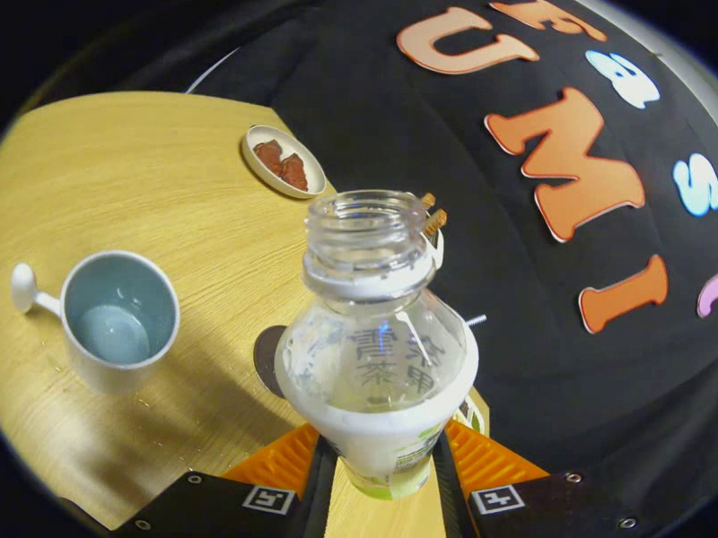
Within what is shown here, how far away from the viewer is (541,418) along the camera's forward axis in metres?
0.67

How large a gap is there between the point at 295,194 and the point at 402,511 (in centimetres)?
59.0

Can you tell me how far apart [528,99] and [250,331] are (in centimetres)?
72.3

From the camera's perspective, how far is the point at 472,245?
0.61 meters

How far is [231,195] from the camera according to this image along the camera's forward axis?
0.39 m

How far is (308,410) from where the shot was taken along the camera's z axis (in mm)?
75

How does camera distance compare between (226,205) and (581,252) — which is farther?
(581,252)

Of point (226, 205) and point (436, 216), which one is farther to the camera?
point (436, 216)

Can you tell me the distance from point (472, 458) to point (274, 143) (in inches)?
25.36

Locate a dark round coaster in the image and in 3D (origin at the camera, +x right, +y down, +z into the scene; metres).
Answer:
[267, 359], at (-0.095, 0.102, 0.276)

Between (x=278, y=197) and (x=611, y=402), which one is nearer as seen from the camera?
(x=278, y=197)

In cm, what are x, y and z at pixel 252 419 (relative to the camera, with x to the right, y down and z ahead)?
(-9.8, 14.8, 21.6)

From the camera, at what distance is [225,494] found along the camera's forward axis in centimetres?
5.5

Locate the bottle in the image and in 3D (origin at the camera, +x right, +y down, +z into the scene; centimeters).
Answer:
(379,359), at (0.5, 2.7, 7.4)

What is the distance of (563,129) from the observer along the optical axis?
45.9cm

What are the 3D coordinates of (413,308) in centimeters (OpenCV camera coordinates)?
(1.5, 1.2, 7.9)

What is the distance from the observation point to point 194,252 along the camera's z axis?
0.932 feet

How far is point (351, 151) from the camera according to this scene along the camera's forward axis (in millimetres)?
649

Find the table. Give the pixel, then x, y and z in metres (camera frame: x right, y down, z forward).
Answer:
[163,188], at (-0.240, -0.119, 0.291)

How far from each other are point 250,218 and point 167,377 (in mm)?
279
